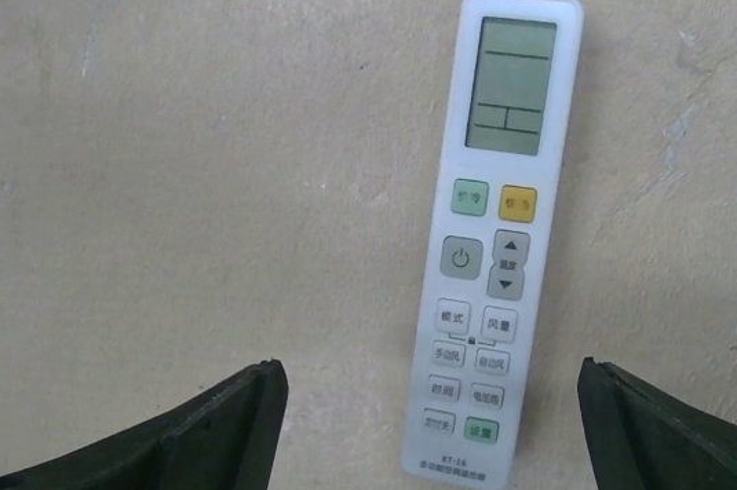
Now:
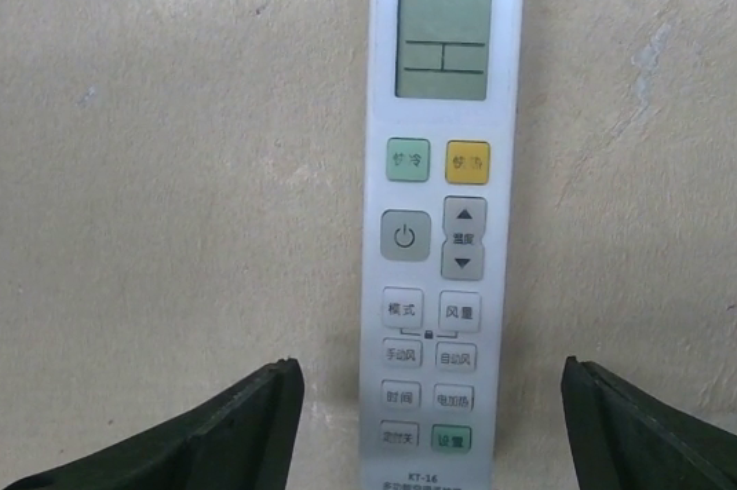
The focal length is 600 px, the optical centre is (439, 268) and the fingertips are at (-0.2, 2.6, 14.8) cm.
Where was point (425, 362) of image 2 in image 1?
[466, 363]
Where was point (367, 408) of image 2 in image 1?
[414, 397]
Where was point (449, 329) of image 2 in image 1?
[489, 338]
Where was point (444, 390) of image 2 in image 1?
[479, 388]
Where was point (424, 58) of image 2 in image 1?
[491, 118]
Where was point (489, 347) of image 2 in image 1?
[521, 356]
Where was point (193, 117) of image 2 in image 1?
[300, 146]
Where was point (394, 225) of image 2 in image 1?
[453, 248]
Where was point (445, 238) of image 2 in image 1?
[493, 263]
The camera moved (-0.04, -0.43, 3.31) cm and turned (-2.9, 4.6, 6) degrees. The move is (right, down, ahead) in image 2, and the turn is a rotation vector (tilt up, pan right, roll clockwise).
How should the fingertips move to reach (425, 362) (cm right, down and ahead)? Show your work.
Match in image 1: (466, 363)
Lens distortion: small
Without the rotation = (466, 363) rotated by (2.9, -4.6, -6) degrees = (426, 331)
Shift in y = 331 - 362 = -31 px
Pixels from centre = 331 - 268 = 63 px
Depth = (focal length * move down - pixels from centre * move ahead) / shift = (600 * (-0.43) - 63 * 3.31) / (-31) = (-258 - 208.53) / (-31) = -466.53 / (-31) = 15.0 cm
Right of the camera = (x - centre x) * depth / focal length = (425 - 439) * 15.0 / 600 = -0.3 cm
Down from the camera = (y - centre y) * depth / focal length = (362 - 268) * 15.0 / 600 = 2.4 cm
From the fingertips = (right, down, depth) - fingertips = (-0.3, 2.4, 15.0) - (-0.2, 2.6, 14.8) = (-0.1, -0.2, 0.2) cm
Between the fingers? yes
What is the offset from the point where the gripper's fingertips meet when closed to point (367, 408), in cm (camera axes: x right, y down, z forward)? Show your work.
Match in image 1: (414, 397)
Lens distortion: small
Without the rotation = (414, 397) rotated by (2.9, -4.6, -6) degrees = (378, 371)
Shift in y = 371 - 408 = -37 px
Pixels from centre = 371 - 268 = 103 px
Depth = (focal length * move down - pixels from centre * move ahead) / shift = (600 * (-0.43) - 103 * 3.31) / (-37) = (-258 - 340.93) / (-37) = -598.93 / (-37) = 16.2 cm
Right of the camera = (x - centre x) * depth / focal length = (367 - 439) * 16.2 / 600 = -1.9 cm
Down from the camera = (y - centre y) * depth / focal length = (408 - 268) * 16.2 / 600 = 3.8 cm
From the fingertips = (right, down, depth) - fingertips = (-1.9, 3.8, 16.2) - (-0.2, 2.6, 14.8) = (-1.7, 1.2, 1.4) cm
Between the fingers? no
